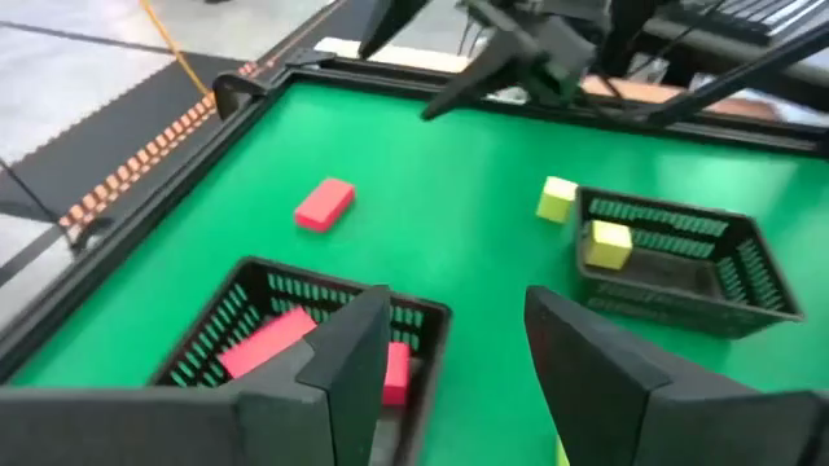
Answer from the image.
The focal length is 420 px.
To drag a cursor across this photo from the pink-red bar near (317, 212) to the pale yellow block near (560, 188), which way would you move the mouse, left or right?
right
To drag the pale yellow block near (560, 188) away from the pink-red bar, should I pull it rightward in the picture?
yes
